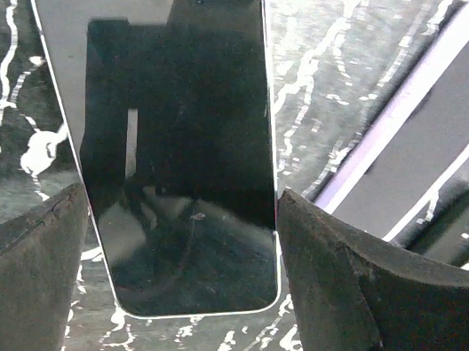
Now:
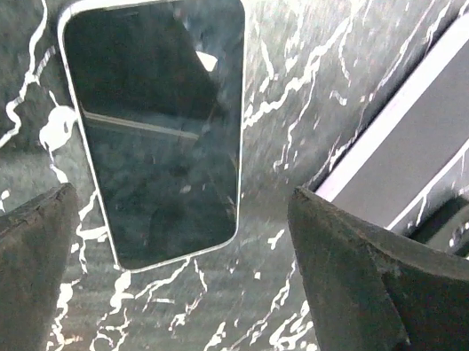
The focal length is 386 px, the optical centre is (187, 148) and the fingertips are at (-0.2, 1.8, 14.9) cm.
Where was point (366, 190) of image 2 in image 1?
[372, 191]
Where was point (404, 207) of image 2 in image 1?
[414, 206]
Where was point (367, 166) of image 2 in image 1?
[374, 166]
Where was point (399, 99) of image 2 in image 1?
[404, 95]
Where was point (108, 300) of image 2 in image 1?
[110, 317]
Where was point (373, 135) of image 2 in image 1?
[379, 134]
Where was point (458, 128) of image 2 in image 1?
out of view
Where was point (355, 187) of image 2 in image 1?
[361, 189]
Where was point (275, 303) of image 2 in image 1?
[285, 308]
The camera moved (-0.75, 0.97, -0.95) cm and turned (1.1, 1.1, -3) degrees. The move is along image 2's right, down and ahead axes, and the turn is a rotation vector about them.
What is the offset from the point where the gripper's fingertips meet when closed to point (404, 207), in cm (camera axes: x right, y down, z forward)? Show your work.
Same point in image 1: (414, 206)
Lens distortion: small
Corrected for the turn = (414, 206) rotated by (-1.1, -1.1, 3) degrees = (401, 224)
Shift in y = 224 - 207 = 17 px
Pixels from centre = 224 - 148 = 76 px
Depth = (focal length × move down - pixels from centre × move ahead) / shift = (386 × 0.97 - 76 × (-0.95)) / 17 = (374.42 - (-72.2)) / 17 = 446.62 / 17 = 26.3 cm
Right of the camera ≈ 15.0 cm
Down from the camera ≈ 4.1 cm
From the fingertips = (right, down, depth) - fingertips = (15.0, 4.1, 26.3) - (-0.2, 1.8, 14.9) = (15.2, 2.3, 11.4) cm
Between the fingers? no
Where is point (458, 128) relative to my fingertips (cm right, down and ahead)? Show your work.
Same point in image 1: out of view, so can't triangulate
Depth ≈ 23.1 cm
Right of the camera ≈ 16.5 cm
Down from the camera ≈ -1.2 cm
From the fingertips = (right, down, depth) - fingertips = (16.5, -1.2, 23.1) - (-0.2, 1.8, 14.9) = (16.7, -3.0, 8.2) cm
Between the fingers? no
